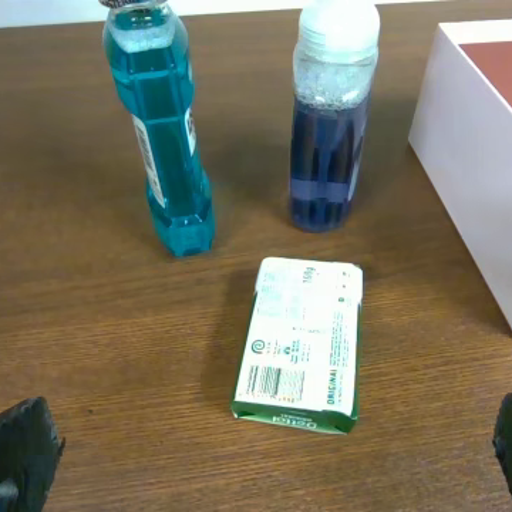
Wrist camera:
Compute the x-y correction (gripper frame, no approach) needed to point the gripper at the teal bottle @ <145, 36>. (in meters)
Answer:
To center the teal bottle @ <145, 36> on the tool axis, the gripper moves 0.057 meters left and 0.071 meters up.
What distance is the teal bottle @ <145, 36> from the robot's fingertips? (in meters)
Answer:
The fingertips are 0.170 meters from the teal bottle @ <145, 36>.
